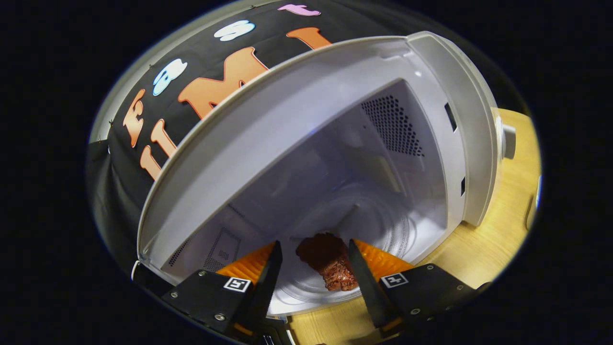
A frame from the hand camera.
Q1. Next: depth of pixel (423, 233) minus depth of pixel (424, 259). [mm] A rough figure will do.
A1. Pixel (423, 233) sits deeper in the scene than pixel (424, 259), by 23 mm.

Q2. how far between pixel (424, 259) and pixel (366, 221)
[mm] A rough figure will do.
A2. The real-world distance between pixel (424, 259) and pixel (366, 221) is approximately 118 mm.

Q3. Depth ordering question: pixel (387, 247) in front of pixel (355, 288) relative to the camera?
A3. No.

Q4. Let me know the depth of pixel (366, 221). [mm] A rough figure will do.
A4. The depth of pixel (366, 221) is 226 mm.

